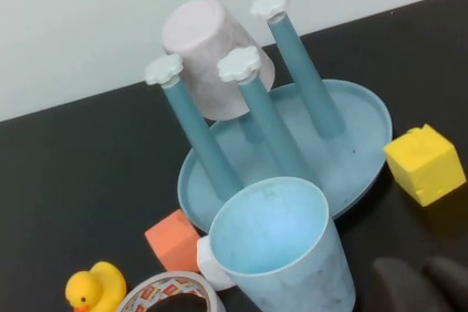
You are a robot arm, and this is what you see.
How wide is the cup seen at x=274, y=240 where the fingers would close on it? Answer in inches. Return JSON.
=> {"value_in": 2.6}
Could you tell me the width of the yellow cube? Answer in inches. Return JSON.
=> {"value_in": 1.8}
